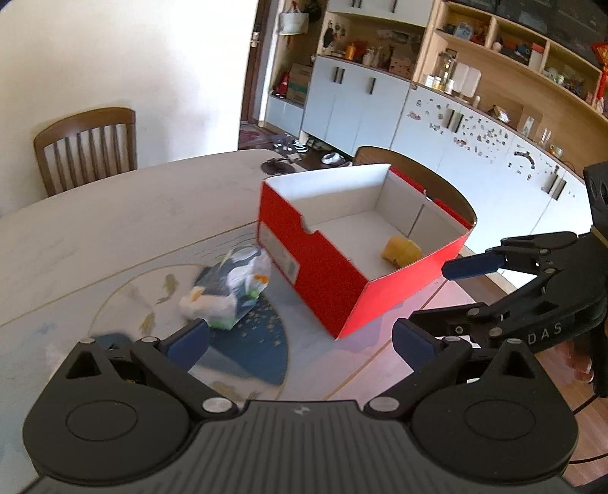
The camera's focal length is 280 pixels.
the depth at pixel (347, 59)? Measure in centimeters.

210.0 centimeters.

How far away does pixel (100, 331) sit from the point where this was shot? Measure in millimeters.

267 millimeters.

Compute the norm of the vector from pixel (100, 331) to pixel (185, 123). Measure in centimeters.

113.4 centimeters.

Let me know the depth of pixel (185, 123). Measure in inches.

44.1 inches.

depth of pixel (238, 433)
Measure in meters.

0.049 meters.

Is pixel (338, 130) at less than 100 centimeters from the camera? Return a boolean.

False

